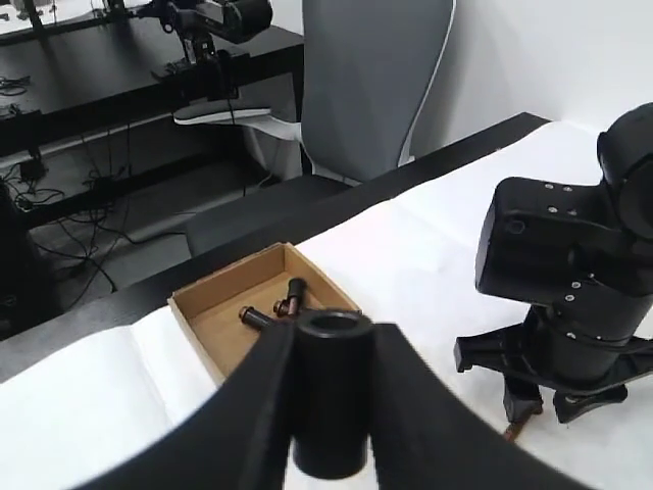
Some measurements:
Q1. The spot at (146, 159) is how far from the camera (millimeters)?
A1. ~2363 mm.

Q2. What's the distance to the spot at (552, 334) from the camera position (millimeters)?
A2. ~342 mm.

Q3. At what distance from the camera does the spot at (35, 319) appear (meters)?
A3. ~1.579 m.

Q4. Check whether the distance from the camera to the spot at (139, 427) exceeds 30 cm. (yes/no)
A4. Yes.

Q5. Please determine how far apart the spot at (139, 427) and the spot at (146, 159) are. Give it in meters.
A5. ~2.071 m.

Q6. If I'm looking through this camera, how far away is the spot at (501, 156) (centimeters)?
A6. ~81.3 cm.

